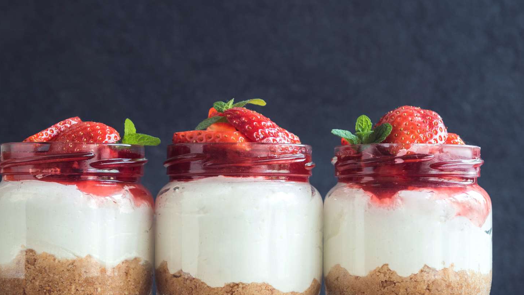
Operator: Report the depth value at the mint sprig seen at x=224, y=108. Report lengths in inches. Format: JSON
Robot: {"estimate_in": 19.1}
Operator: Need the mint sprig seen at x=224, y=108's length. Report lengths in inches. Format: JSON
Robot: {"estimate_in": 1.3}
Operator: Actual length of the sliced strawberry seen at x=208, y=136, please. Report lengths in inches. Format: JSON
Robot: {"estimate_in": 1.3}
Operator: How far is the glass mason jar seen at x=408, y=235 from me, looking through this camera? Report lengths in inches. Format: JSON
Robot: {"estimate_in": 17.7}
